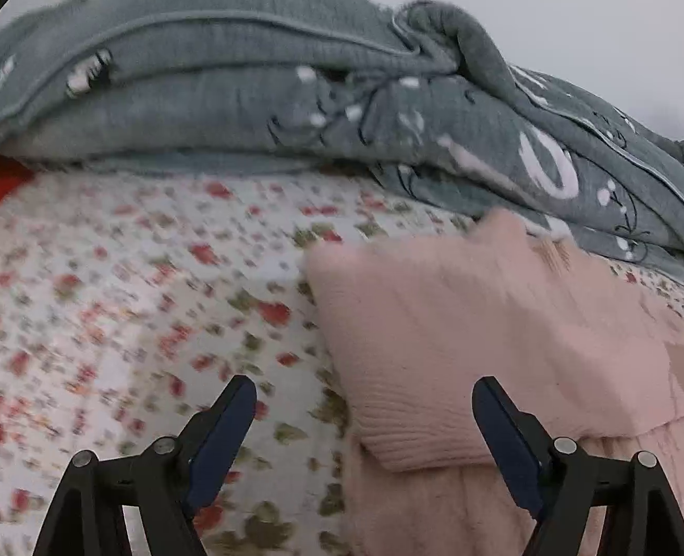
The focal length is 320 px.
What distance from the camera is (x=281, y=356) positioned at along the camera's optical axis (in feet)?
0.535

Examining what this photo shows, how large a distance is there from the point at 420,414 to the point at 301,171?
303mm

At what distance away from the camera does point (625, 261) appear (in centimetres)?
30.5

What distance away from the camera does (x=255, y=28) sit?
0.231 meters

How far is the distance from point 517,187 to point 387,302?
0.716ft

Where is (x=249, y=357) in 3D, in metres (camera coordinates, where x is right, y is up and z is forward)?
(-0.048, -0.040, 0.158)

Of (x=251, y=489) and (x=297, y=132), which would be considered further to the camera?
(x=297, y=132)

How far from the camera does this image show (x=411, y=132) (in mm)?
276

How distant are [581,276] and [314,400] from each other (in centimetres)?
28.1

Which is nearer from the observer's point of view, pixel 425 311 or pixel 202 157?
pixel 425 311

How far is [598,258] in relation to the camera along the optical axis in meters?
0.289

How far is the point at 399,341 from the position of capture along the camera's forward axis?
0.528 feet

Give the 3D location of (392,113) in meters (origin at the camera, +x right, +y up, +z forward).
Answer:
(0.045, 0.155, 0.270)

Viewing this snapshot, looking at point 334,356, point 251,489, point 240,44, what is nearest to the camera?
point 251,489

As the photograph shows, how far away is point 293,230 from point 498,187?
214 mm

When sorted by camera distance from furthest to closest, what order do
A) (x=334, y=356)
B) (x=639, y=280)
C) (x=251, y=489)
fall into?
(x=639, y=280) → (x=334, y=356) → (x=251, y=489)

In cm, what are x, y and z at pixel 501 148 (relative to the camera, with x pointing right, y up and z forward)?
(15.3, 12.9, 27.0)

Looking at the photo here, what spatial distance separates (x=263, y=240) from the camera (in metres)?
0.248

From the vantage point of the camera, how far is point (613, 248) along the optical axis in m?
0.301

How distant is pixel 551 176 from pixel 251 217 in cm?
30.6

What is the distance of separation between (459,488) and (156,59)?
1.318ft

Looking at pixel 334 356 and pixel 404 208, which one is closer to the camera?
pixel 334 356

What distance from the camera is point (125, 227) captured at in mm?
241
